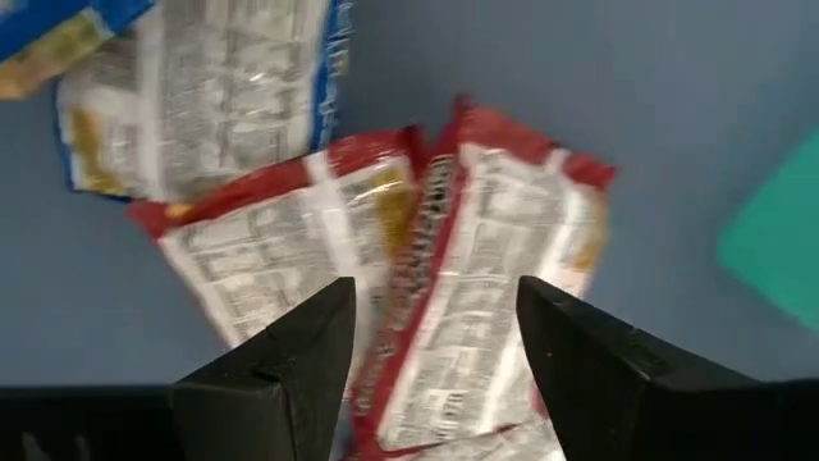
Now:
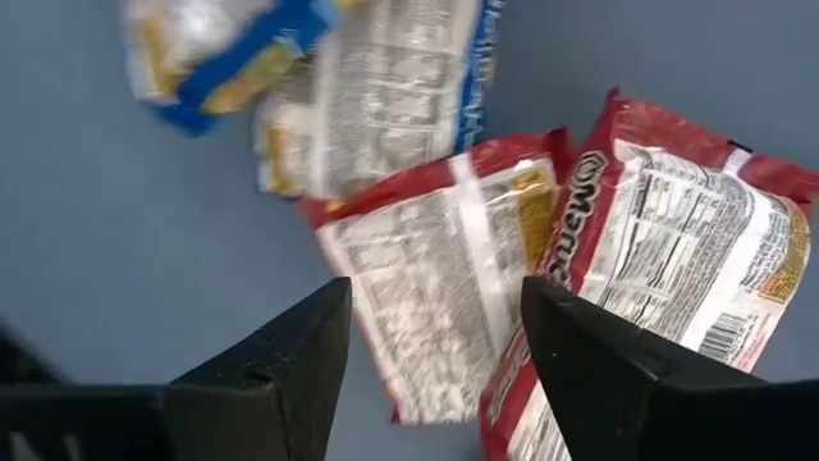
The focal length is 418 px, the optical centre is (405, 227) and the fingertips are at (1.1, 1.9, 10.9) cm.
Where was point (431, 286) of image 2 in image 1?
[292, 290]
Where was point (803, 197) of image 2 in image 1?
[600, 187]
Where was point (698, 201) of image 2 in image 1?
[529, 199]
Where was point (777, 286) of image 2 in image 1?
[584, 260]
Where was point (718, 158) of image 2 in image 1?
[544, 156]
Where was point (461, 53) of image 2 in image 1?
[312, 44]
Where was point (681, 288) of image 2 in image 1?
[515, 272]
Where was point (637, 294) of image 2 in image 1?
[482, 282]
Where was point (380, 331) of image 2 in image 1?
[240, 337]
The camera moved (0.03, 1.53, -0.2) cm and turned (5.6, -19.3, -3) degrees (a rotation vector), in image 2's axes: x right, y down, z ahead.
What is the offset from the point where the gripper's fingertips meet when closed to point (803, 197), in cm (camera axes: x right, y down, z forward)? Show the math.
Match in image 1: (600, 187)
Lens distortion: small
With the camera's turn undone = (600, 187) rotated by (-5.6, 19.3, 3) degrees = (813, 241)
Disparity in y = 241 - 197 = 44 px
Pixels from centre = 241 - 227 = 14 px
Depth = (focal length · move down - pixels from centre · move ahead) / disparity = (418 · 1.53 - 14 · (-0.2)) / 44 = (639.54 - (-2.8)) / 44 = 642.34 / 44 = 14.6 cm
Right of the camera ≈ 14.1 cm
Down from the camera ≈ -1.0 cm
From the fingertips = (right, down, depth) - fingertips = (14.1, -1.0, 14.6) - (1.1, 1.9, 10.9) = (13.0, -2.9, 3.7) cm
Would closing now pinch that exact spot? no
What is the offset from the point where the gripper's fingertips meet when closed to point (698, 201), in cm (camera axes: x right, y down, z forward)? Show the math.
Match in image 1: (529, 199)
Lens distortion: small
With the camera's turn undone = (529, 199) rotated by (-5.6, 19.3, 3) degrees = (707, 251)
Disparity in y = 251 - 201 = 50 px
Pixels from centre = 251 - 227 = 24 px
Depth = (focal length · move down - pixels from centre · move ahead) / disparity = (418 · 1.53 - 24 · (-0.2)) / 50 = (639.54 - (-4.8)) / 50 = 644.34 / 50 = 12.9 cm
Right of the camera ≈ 9.2 cm
Down from the camera ≈ -0.8 cm
From the fingertips = (right, down, depth) - fingertips = (9.2, -0.8, 12.9) - (1.1, 1.9, 10.9) = (8.1, -2.7, 2.0) cm
Would closing now pinch that exact spot? no
